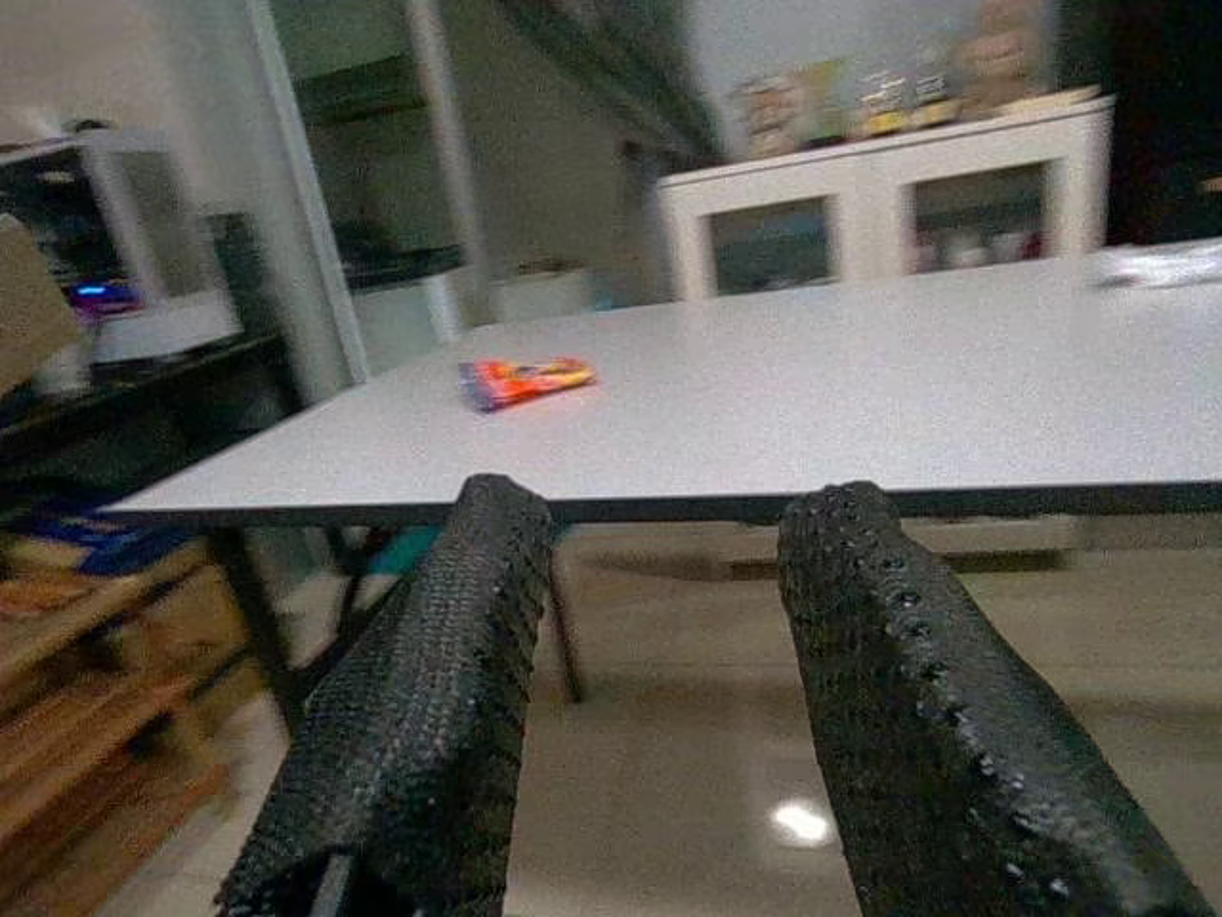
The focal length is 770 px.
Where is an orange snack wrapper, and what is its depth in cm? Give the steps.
Location: (526, 379)
Edges: (461, 386), (591, 383)
Apparent size = sqrt((591 - 461)**2 + (386 - 383)**2) = 130 px
Actual size ~ 13.1 cm
Distance = focal length * actual size / apparent size = 770 * 13.1 / 130 = 77.6 cm
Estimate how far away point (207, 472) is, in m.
0.738
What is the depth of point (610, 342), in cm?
92.5
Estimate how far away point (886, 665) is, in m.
0.069
